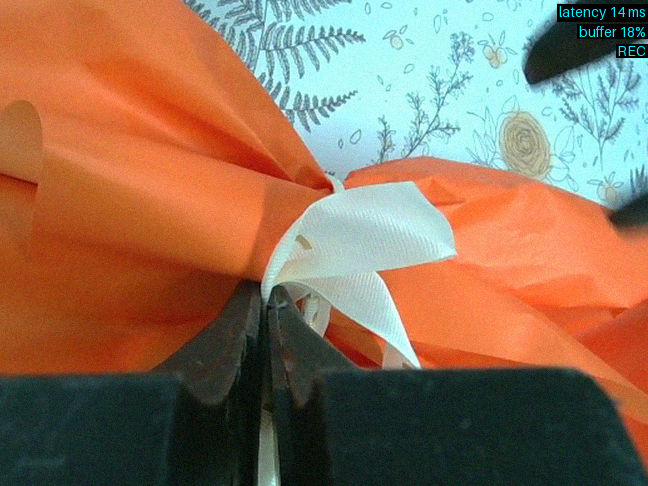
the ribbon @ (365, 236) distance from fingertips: 4 centimetres
